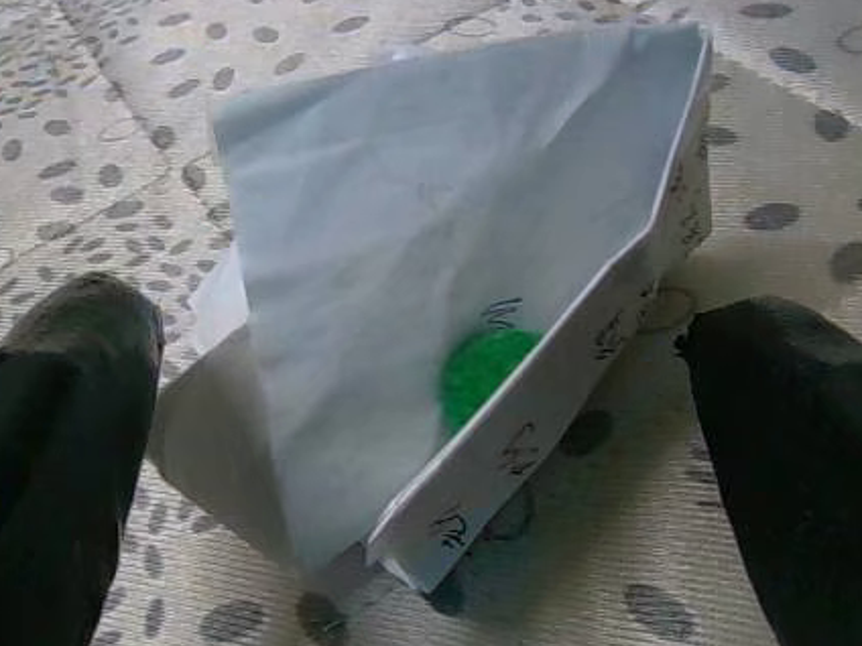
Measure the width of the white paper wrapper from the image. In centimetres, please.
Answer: Width-wise, the white paper wrapper comes in at 5.1 cm.
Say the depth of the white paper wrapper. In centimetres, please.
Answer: In camera coordinates, the white paper wrapper has a depth of 10.2 cm.
